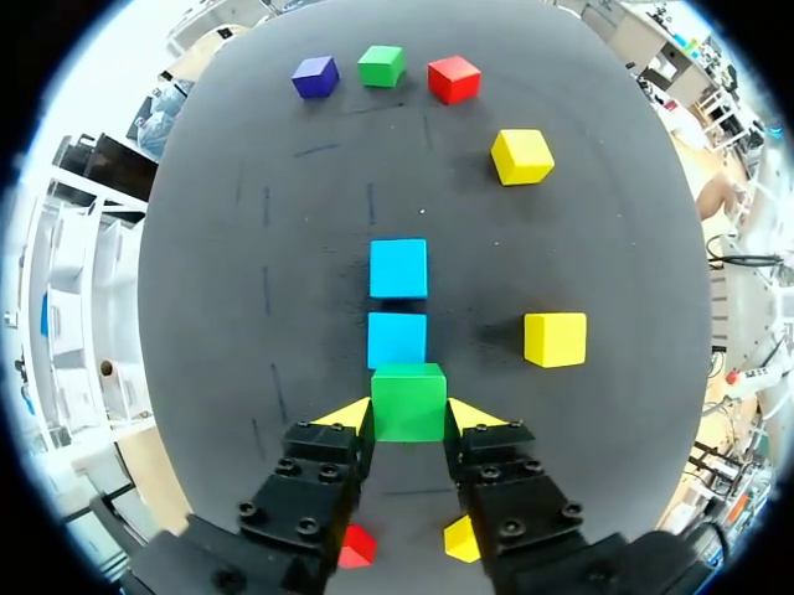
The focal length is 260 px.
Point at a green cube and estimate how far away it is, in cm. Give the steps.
Position in the image: (408, 399)
Opposite edges: (371, 403), (447, 403)
Size in pixels = 447 - 371 = 76 px
Actual size: about 3.0 cm
Distance = focal length * actual size / size in pixels = 260 * 3.0 / 76 = 10.3 cm
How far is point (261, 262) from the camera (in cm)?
17.0
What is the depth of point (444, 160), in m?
0.165
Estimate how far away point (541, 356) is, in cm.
13.1
